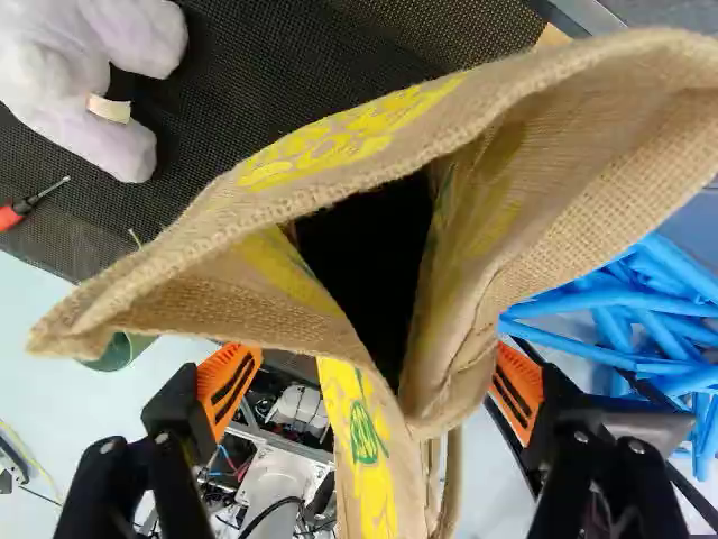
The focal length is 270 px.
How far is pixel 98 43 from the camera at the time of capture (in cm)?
22.9

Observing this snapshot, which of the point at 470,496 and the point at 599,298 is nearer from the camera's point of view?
the point at 599,298

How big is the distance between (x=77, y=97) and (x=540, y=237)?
15.45 inches

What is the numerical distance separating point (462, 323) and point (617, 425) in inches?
43.19

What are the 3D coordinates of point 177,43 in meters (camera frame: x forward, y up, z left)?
(0.269, 0.247, 0.199)

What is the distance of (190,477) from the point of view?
8.9 centimetres

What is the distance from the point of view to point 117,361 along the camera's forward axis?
29.2cm

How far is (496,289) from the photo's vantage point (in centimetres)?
10.8

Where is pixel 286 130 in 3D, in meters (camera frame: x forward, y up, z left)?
(0.331, 0.186, 0.102)

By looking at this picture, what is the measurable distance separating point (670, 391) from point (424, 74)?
1401 millimetres

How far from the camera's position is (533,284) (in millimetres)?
103

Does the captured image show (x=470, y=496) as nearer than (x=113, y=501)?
No

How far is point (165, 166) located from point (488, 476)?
1989 mm

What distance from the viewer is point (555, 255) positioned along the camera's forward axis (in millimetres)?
94

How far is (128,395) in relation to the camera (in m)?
1.334

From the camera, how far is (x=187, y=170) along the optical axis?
0.354 meters

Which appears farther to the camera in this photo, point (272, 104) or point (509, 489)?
point (509, 489)
